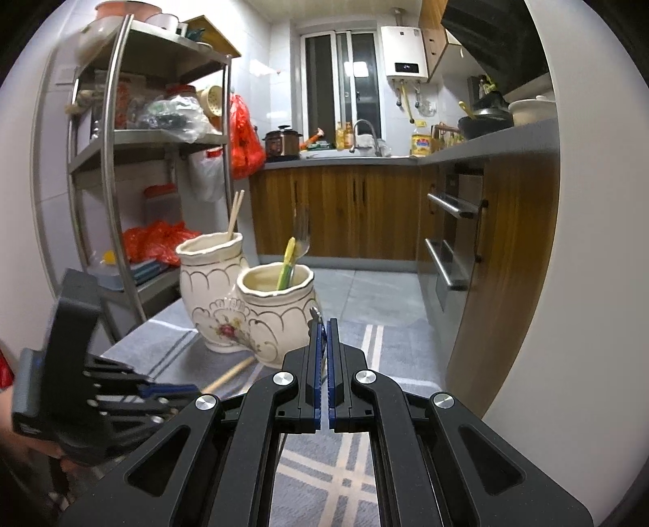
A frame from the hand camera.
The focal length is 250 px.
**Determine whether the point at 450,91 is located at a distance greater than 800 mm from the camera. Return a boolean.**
True

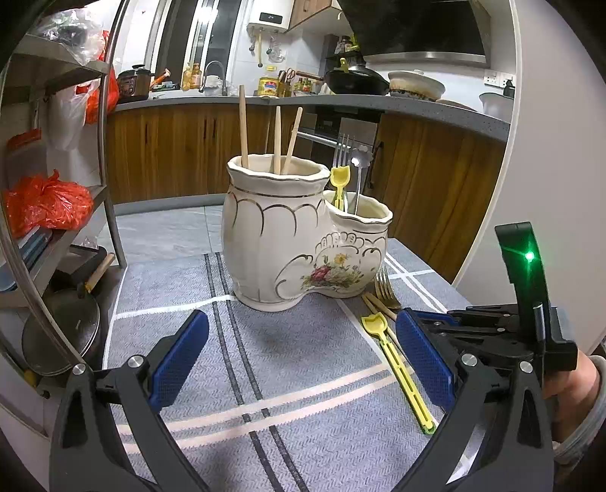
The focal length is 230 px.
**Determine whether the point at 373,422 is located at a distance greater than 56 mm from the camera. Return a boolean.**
True

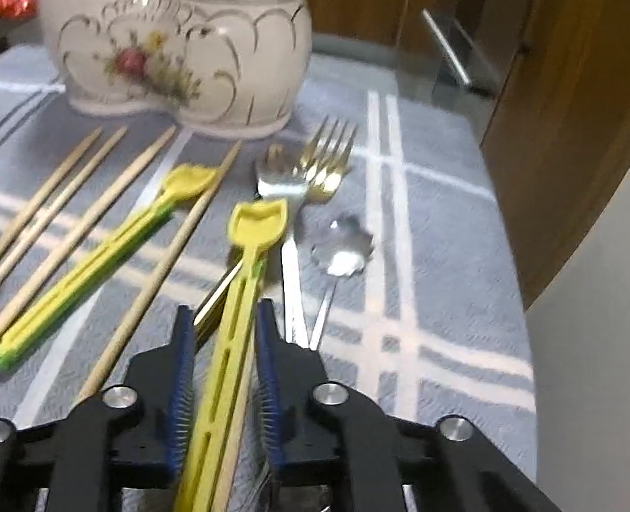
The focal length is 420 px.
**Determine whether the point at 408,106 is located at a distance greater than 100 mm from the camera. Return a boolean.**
True

